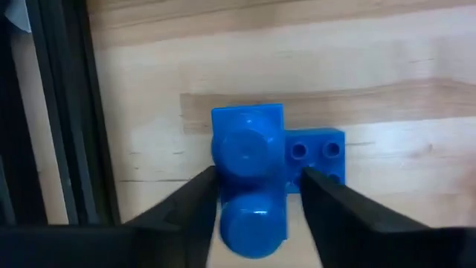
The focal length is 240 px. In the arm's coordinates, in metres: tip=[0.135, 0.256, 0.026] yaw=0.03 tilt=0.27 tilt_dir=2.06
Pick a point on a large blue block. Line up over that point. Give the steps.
Large blue block: pixel (249, 175)
Spot straight below the gripper: (261, 178)
Gap right in the picture ≈ -0.005 m
Gap up in the picture ≈ 0.005 m
Picture right, in the arm's axes = (cos(yaw), sin(yaw)) = (cos(0.03), sin(0.03)) = (1.000, 0.030)
Picture up, in the arm's axes = (-sin(yaw), cos(yaw)) = (-0.030, 1.000)
Move = gap right × picture right + gap up × picture up = -0.005 × (1.000, 0.030) + 0.005 × (-0.030, 1.000) = (-0.005, 0.005) m
New position = tip + move = (0.135, 0.256) + (-0.005, 0.005) = (0.130, 0.261) m
Distance to move = √((-0.005)² + 0.005²) = 0.007 m
Already lined up (within 0.02 m)? 0.007 < 0.02, so yes
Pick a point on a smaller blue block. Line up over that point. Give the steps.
Smaller blue block: pixel (316, 152)
Spot straight below the gripper: (261, 178)
Gap right in the picture ≈ 0.026 m
Gap up in the picture ≈ 0.008 m
Picture right, in the arm's axes = (cos(yaw), sin(yaw)) = (cos(0.03), sin(0.03)) = (1.000, 0.030)
Picture up, in the arm's axes = (-sin(yaw), cos(yaw)) = (-0.030, 1.000)
Move = gap right × picture right + gap up × picture up = 0.026 × (1.000, 0.030) + 0.008 × (-0.030, 1.000) = (0.026, 0.009) m
New position = tip + move = (0.135, 0.256) + (0.026, 0.009) = (0.161, 0.265) m
Distance to move = √(0.026² + 0.009²) = 0.028 m
Already lined up (within 0.02 m)? 0.028 ≥ 0.02, so no
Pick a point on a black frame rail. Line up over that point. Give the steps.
Black frame rail: pixel (67, 112)
Spot straight below the gripper: (261, 178)
Gap right in the picture ≈ -0.108 m
Gap up in the picture ≈ 0.029 m
Picture right, in the arm's axes = (cos(yaw), sin(yaw)) = (cos(0.03), sin(0.03)) = (1.000, 0.030)
Picture up, in the arm's axes = (-sin(yaw), cos(yaw)) = (-0.030, 1.000)
Move = gap right × picture right + gap up × picture up = -0.108 × (1.000, 0.030) + 0.029 × (-0.030, 1.000) = (-0.109, 0.026) m
New position = tip + move = (0.135, 0.256) + (-0.109, 0.026) = (0.026, 0.282) m
Distance to move = √((-0.109)² + 0.026²) = 0.112 m
Already lined up (within 0.02 m)? 0.112 ≥ 0.02, so no
